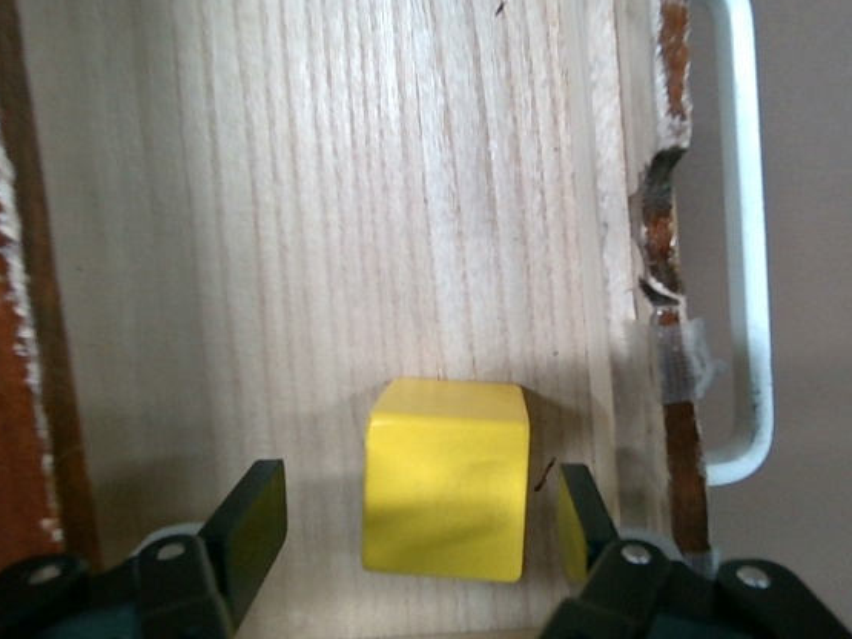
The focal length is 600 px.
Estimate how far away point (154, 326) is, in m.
0.229
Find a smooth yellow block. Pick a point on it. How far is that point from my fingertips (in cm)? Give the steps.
Where the fingertips would meet: at (425, 489), depth ≈ 16.4 cm
Smooth yellow block: at (445, 440), depth ≈ 17.5 cm
Ahead = object depth - fingertip depth = 17.5 - 16.4 = 1.1 cm
Right of the fingertips ≈ 0.5 cm
Down from the fingertips ≈ -1.0 cm
Straight-line distance = √(ahead² + right² + down²) = √(1.1² + 0.5² + (-1.0)²) = 1.6 cm
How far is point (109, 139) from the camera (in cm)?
22.4
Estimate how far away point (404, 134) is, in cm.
22.1
